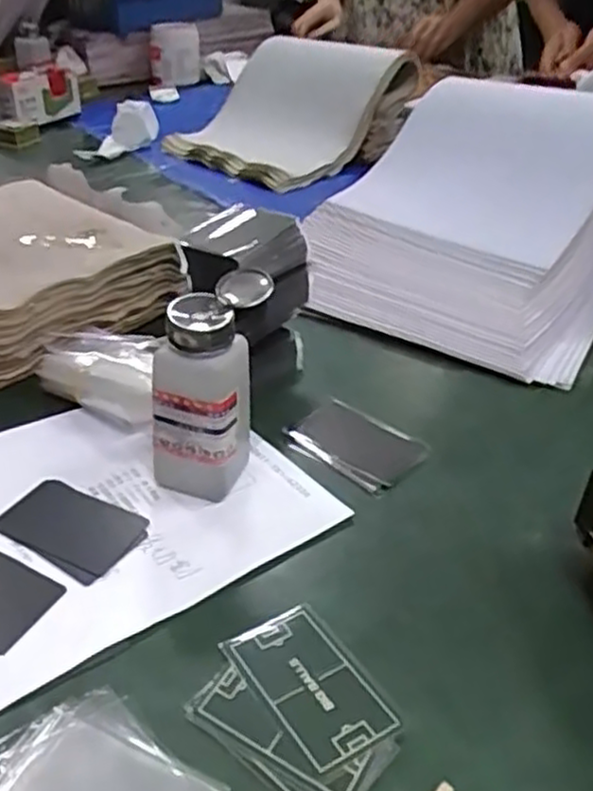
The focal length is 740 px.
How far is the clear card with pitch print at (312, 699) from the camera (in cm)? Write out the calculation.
Endpoints: (265, 622), (363, 751)
Actual size ≈ 8.2 cm
Apparent size = √((363 − 265)² + (751 − 622)²) = 162 px
Distance = focal length × actual size / apparent size = 740 × 8.2 / 162 = 37.5 cm
